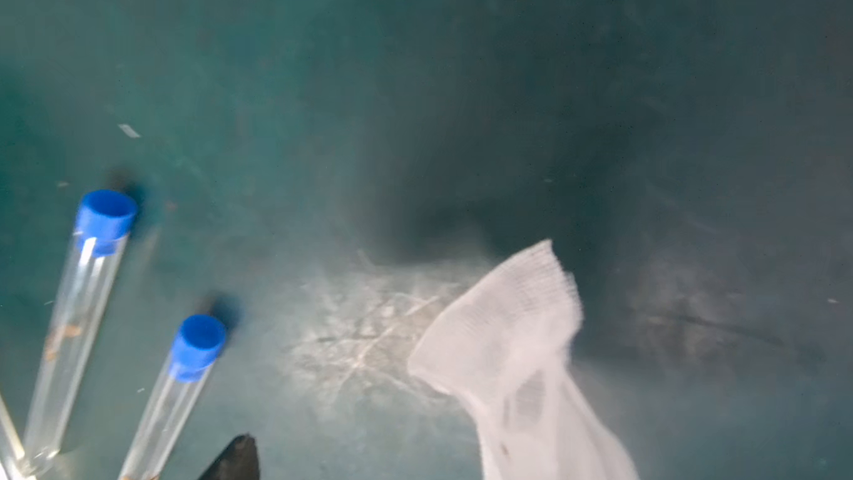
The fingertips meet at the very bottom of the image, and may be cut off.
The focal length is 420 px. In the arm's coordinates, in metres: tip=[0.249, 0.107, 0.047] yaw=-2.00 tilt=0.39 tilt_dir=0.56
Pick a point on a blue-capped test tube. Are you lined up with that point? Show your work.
Blue-capped test tube: pixel (198, 344)
Where the gripper would land: (444, 370)
Offset right in the picture: about -0.087 m
Offset up in the picture: about -0.005 m, after correcting for the viewing angle (in raw pixels, the point is above the landing spot)
Picture right, in the arm's axes = (cos(yaw), sin(yaw)) = (cos(-2.00), sin(-2.00)) = (-0.416, -0.909)
Picture up, in the arm's axes = (-sin(yaw), cos(yaw)) = (0.909, -0.416)
Move = offset right * picture right + offset up * picture up = -0.087 * (-0.416, -0.909) + (-0.005) * (0.909, -0.416) = (0.032, 0.081) m
Goal = tip + move = (0.249, 0.107) + (0.032, 0.081) = (0.281, 0.188) m
Distance to move = sqrt(0.032^2 + 0.081^2) = 0.087 m
Lined up (within 0.02 m)? 0.087 >= 0.02, so no
